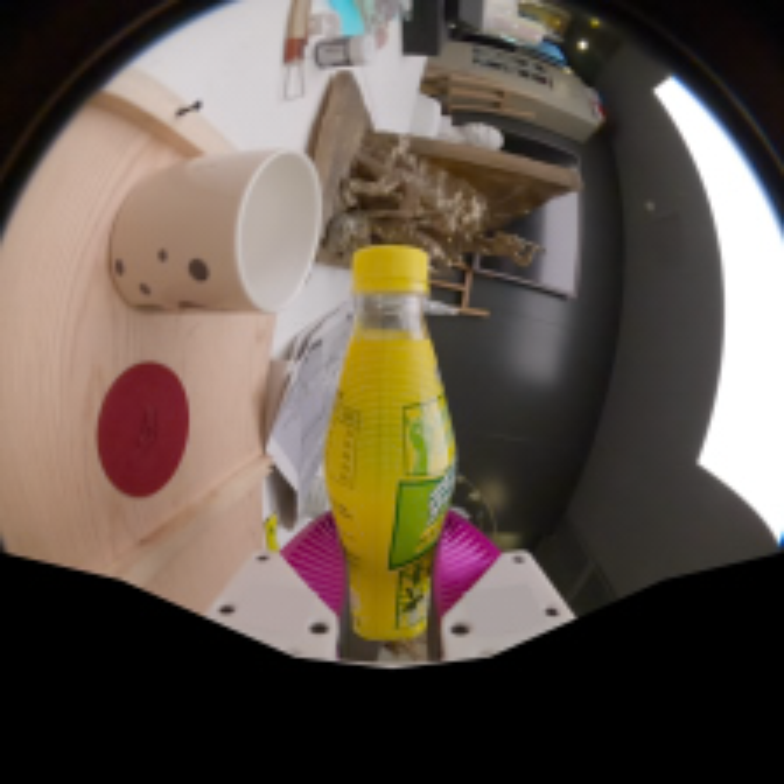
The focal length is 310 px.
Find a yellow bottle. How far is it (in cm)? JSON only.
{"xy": [390, 460], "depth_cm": 9.9}
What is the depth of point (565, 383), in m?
2.36
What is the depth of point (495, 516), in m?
2.67
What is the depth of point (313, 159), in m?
0.27
